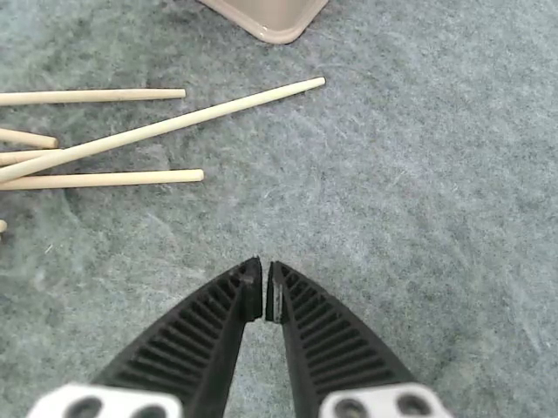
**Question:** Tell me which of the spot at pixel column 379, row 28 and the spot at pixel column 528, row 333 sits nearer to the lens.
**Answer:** the spot at pixel column 528, row 333

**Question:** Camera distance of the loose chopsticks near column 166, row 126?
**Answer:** 195 millimetres

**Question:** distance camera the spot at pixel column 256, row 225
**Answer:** 191 millimetres

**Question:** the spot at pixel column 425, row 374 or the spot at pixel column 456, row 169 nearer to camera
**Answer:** the spot at pixel column 425, row 374

